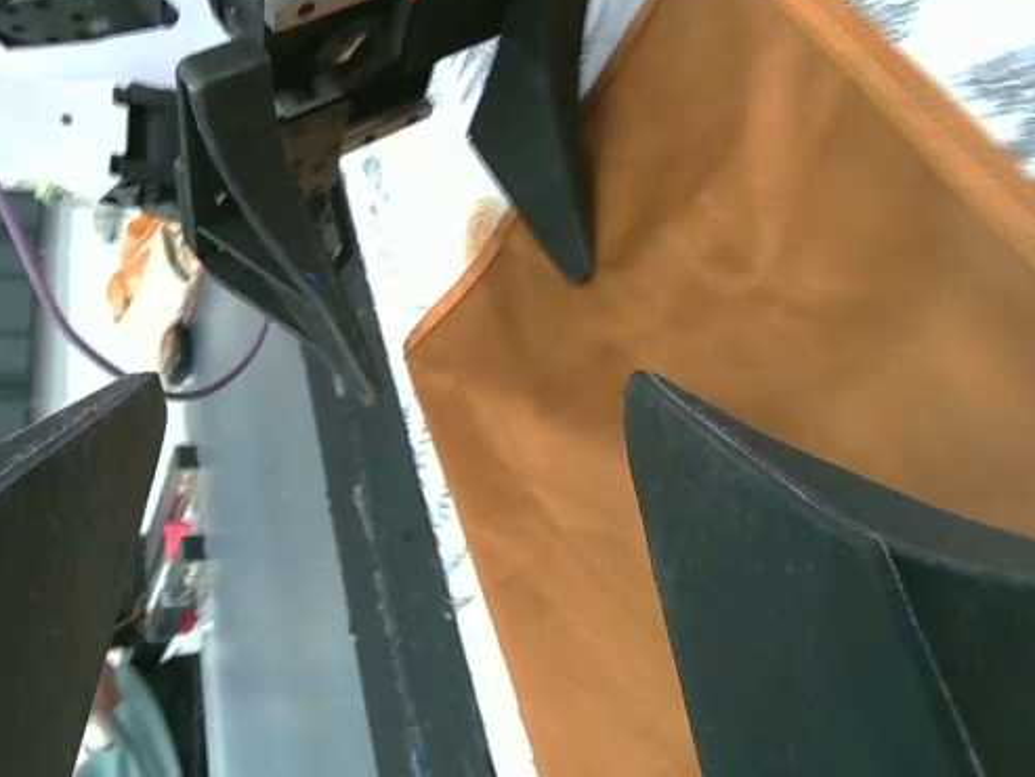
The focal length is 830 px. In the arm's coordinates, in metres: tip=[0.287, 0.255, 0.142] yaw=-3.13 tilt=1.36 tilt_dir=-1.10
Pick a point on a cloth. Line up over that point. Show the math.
Cloth: pixel (826, 253)
Spot straight below the gripper: (855, 403)
Gap right in the image ≈ -0.005 m
Gap up in the image ≈ 0.039 m
Image right, in the arm's axes = (cos(yaw), sin(yaw)) = (cos(-3.13), sin(-3.13)) = (-1.000, -0.012)
Image up, in the arm's axes = (-sin(yaw), cos(yaw)) = (0.012, -1.000)
Move = gap right * image right + gap up * image up = -0.005 * (-1.000, -0.012) + 0.039 * (0.012, -1.000) = (0.005, -0.039) m
Goal = tip + move = (0.287, 0.255) + (0.005, -0.039) = (0.292, 0.216) m
Distance to move = sqrt(0.005^2 + (-0.039)^2) = 0.039 m
Lined up before the move (within 0.02 m)? 0.039 >= 0.02, so no
